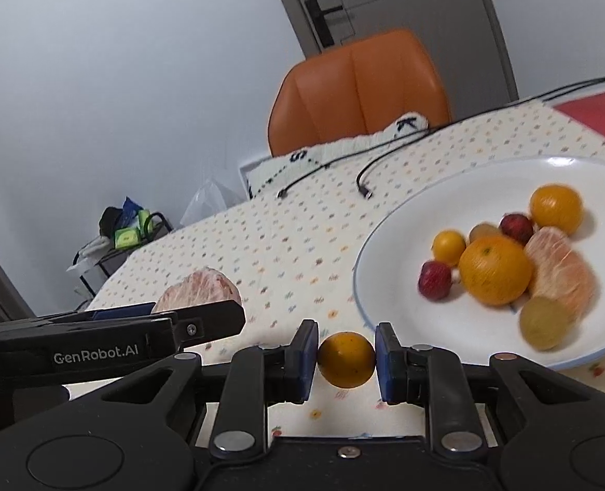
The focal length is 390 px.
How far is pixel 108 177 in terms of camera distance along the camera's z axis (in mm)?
1921

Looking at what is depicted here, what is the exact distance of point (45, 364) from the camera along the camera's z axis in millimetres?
120

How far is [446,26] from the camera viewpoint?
1.418m

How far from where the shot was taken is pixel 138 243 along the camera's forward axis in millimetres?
1824

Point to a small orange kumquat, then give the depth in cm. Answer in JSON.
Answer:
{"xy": [346, 359], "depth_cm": 12.7}

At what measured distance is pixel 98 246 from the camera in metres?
1.905

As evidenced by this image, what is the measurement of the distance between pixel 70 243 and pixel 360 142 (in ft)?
6.879

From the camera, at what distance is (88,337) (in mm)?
131

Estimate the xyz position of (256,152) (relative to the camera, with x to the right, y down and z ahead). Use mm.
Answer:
(-226, -440, 1804)

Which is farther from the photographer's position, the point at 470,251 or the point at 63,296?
the point at 63,296

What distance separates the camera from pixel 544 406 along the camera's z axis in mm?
58

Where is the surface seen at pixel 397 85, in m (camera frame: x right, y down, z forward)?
(0.211, -0.368, 0.816)

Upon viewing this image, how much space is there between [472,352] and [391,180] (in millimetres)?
283

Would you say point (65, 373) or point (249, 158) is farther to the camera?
point (249, 158)

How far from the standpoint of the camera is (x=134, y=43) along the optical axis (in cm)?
156.9

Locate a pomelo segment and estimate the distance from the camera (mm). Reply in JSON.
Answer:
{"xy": [564, 271], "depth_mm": 176}

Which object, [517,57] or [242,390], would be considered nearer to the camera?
[242,390]

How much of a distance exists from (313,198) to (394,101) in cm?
48.5

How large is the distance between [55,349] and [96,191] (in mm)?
2167
